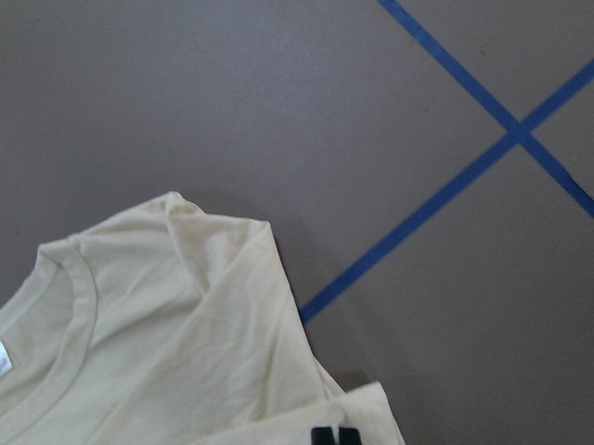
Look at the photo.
Input: Depth estimate for the surface at 46,133, please.
Output: 340 millimetres
Input: how far away is the surface at 62,122 from the camera in this shot
Output: 340 millimetres
Input: How far back from the lens is the surface at 388,360?
Output: 279 millimetres
Input: If you measured straight from the surface at 62,122 to the surface at 321,191 with a ruler, what would you get?
Output: 214 millimetres
